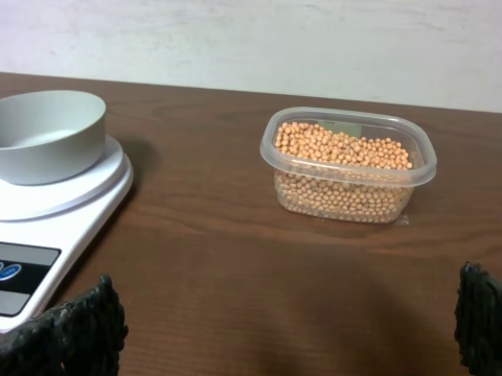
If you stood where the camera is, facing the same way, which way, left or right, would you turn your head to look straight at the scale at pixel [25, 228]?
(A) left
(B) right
(A) left
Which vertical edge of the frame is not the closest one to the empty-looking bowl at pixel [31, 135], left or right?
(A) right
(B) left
(A) right
